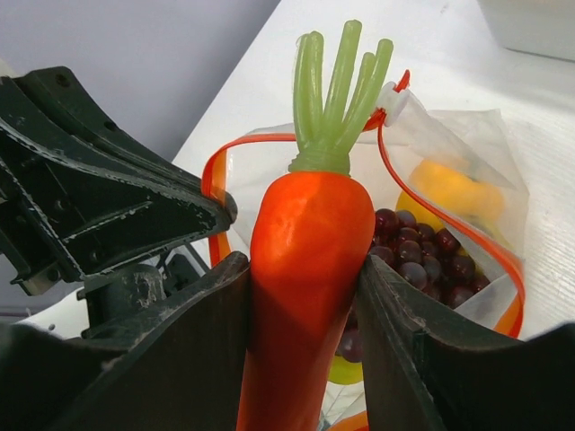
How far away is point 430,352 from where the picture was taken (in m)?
0.06

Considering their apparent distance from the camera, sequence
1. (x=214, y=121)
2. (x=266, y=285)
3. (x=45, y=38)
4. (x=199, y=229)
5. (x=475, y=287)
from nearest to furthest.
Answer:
1. (x=266, y=285)
2. (x=199, y=229)
3. (x=475, y=287)
4. (x=45, y=38)
5. (x=214, y=121)

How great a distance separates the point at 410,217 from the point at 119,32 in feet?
1.53

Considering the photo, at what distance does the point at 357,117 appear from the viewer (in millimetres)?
135

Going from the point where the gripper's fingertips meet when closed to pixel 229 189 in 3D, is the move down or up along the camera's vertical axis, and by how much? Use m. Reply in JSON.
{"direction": "up", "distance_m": 0.030}

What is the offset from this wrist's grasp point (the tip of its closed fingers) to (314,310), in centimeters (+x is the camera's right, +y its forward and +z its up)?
(0.2, -2.8, -1.2)

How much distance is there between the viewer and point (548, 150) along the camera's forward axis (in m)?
0.33

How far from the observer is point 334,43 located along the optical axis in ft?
1.70

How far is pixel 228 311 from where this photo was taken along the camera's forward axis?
10.7 centimetres

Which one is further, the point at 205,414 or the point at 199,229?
the point at 199,229

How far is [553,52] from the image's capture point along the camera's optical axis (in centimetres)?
33.6

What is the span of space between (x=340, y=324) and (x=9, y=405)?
4.10 inches

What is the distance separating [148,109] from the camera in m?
0.62

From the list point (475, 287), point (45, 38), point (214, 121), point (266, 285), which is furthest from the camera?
point (214, 121)

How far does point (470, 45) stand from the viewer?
0.40 metres

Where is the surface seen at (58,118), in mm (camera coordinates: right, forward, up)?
(-110, 192, 47)

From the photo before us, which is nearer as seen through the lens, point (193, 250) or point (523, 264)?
point (523, 264)

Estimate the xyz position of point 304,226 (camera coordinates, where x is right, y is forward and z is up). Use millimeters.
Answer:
(5, 120, -3)

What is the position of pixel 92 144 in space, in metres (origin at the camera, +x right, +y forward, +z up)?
(-0.095, 0.194, 0.035)

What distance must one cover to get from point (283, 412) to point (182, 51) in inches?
23.28

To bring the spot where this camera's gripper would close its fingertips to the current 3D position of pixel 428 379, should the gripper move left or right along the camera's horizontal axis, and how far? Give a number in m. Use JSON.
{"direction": "right", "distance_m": 0.017}

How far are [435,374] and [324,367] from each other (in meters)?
0.07

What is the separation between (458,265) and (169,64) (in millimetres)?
512

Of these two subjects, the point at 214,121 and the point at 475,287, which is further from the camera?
the point at 214,121

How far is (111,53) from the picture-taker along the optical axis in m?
0.55

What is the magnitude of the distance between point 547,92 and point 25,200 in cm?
41.3

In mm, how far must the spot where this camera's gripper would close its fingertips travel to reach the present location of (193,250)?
442
